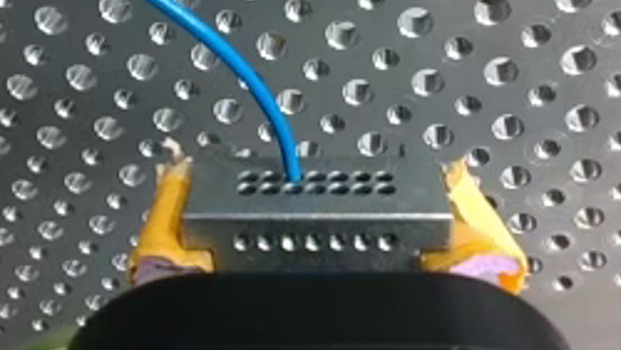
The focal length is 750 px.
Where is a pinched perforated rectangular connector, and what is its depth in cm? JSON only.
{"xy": [349, 222], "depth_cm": 12.1}
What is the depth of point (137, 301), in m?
0.087
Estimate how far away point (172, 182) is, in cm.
13.8
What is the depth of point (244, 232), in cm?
12.2
